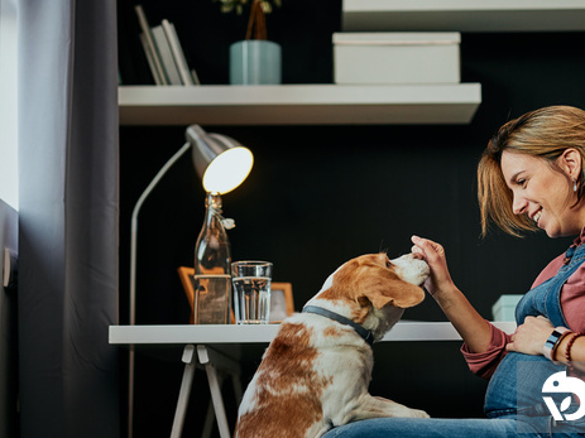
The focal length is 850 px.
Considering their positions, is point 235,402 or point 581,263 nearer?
point 581,263

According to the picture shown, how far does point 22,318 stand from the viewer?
2049 millimetres

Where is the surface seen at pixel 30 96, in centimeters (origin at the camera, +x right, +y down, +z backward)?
(-65, -30, -212)

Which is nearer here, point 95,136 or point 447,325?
point 447,325

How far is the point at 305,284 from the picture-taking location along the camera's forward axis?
2.94 metres

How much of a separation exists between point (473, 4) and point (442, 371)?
1.24m

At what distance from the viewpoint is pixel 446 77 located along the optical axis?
9.02ft

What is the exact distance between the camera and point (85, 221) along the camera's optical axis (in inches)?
89.9

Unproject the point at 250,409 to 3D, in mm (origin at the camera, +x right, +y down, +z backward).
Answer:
(-80, 365, -1625)

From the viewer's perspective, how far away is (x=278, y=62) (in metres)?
2.86

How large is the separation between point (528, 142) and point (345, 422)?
670 millimetres

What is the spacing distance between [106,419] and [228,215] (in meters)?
0.96

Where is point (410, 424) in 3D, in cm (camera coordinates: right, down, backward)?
(19, 34, -140)

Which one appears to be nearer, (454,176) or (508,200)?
(508,200)

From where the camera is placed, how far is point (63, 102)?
211cm

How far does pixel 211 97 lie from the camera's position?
9.02 ft

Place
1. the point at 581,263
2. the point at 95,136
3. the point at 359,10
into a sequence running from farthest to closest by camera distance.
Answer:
the point at 359,10 > the point at 95,136 > the point at 581,263

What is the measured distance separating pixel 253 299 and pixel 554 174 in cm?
92

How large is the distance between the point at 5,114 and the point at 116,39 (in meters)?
0.50

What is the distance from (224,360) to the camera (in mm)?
2359

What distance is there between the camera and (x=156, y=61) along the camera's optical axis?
9.22ft

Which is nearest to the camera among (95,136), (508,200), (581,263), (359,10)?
(581,263)

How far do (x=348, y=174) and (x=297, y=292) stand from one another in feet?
1.50
